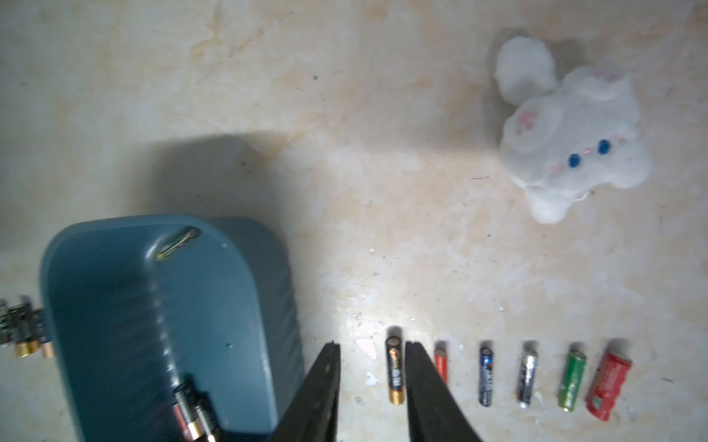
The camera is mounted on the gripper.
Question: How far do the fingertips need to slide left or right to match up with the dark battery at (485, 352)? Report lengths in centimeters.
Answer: 9.2 cm to the right

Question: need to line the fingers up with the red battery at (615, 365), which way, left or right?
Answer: right

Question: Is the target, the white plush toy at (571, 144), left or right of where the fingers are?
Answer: right

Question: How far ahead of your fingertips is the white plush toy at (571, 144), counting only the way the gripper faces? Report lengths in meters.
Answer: 0.079 m

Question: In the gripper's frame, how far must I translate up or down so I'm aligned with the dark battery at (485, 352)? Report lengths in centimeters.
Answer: 8.6 cm down

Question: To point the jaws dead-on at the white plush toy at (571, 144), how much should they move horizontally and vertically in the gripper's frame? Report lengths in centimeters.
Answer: 11.2 cm to the right and 6.0 cm up

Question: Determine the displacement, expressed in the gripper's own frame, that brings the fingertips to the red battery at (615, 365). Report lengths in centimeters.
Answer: 17.8 cm to the right, 8.0 cm down and 5.4 cm forward

